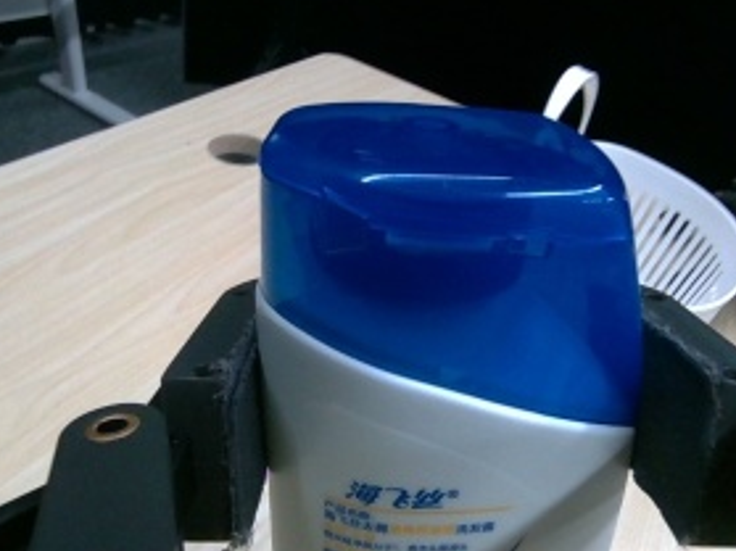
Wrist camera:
the blue cap located at (x=452, y=246) distance from viewpoint: 6 centimeters.
spatial distance point (x=441, y=454) to the blue cap located at (x=452, y=246): 3 centimeters.
point (x=333, y=449) z-depth: 7 centimeters.
